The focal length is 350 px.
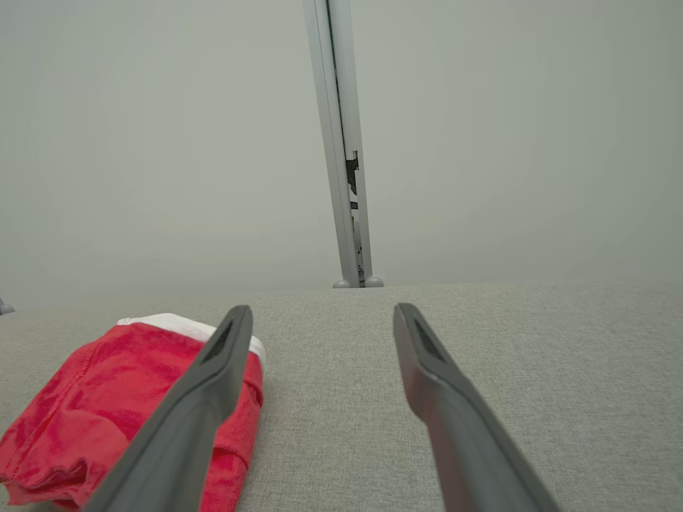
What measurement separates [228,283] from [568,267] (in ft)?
2.354

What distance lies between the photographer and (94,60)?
0.647m

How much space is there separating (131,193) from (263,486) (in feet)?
2.411

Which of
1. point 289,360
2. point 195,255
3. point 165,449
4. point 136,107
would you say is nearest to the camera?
point 165,449

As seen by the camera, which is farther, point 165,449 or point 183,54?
point 183,54

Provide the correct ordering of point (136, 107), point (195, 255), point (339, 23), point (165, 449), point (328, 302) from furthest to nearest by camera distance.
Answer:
point (195, 255) → point (136, 107) → point (339, 23) → point (328, 302) → point (165, 449)

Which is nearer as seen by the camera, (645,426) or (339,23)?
(645,426)

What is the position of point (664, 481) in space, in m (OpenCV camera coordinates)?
(0.180, 0.125, 0.187)

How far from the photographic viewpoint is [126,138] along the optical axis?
0.699 metres

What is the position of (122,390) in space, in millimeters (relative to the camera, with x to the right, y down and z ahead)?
(-157, 95, 232)

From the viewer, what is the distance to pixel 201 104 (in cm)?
66.2

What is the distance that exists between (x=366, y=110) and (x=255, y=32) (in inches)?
9.00

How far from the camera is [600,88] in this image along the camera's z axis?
593 mm

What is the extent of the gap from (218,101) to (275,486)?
65.4cm

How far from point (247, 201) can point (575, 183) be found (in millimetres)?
616

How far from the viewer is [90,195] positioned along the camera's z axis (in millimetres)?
754

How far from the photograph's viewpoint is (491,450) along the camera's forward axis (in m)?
0.062

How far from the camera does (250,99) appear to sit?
0.652 meters

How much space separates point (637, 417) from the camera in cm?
22.8

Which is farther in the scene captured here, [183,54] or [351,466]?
[183,54]

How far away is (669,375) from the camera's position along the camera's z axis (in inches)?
10.25

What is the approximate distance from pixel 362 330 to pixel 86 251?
2.598ft

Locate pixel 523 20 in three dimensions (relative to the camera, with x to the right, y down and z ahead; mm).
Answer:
(277, -361, 571)
